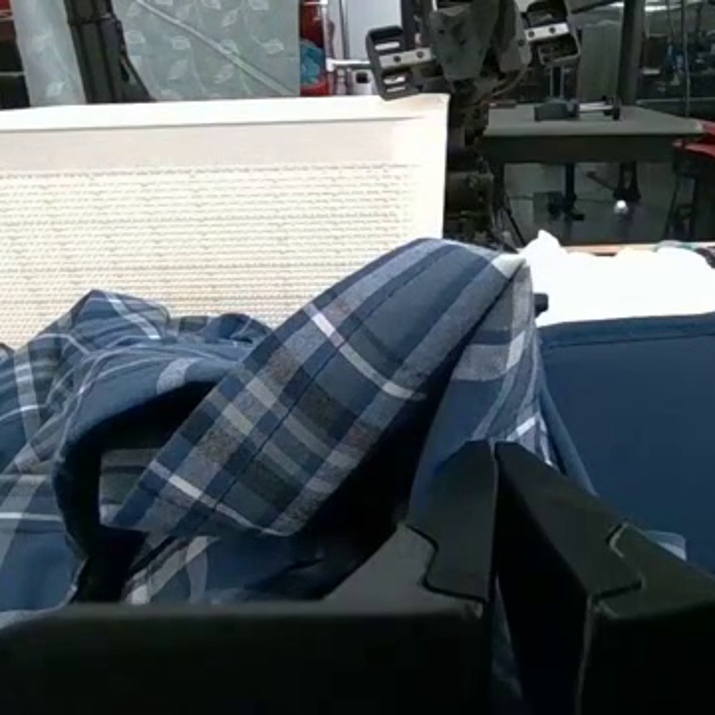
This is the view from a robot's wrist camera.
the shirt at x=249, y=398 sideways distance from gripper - Left: 1.7 inches
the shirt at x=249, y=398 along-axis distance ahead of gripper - 0.4 inches
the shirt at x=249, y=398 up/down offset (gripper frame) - Up: 0.3 inches
